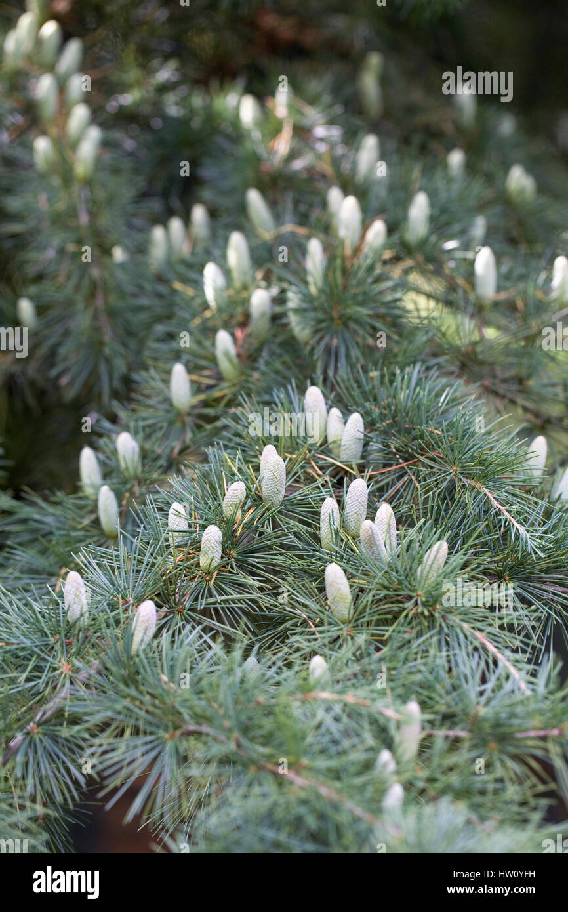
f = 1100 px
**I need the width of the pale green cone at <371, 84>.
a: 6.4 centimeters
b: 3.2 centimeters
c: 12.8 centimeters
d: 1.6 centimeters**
d

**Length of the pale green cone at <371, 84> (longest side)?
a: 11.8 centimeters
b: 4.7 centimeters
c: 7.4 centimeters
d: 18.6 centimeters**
b

